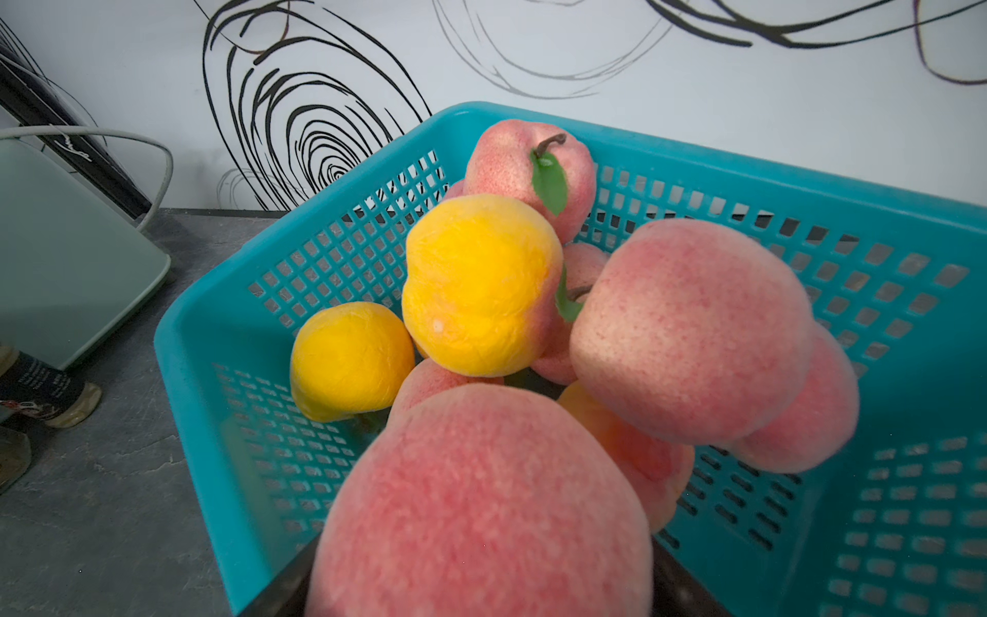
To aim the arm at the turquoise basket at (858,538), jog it 0.159 metres to the right and 0.060 metres down.
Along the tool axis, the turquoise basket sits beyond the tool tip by 0.029 metres.
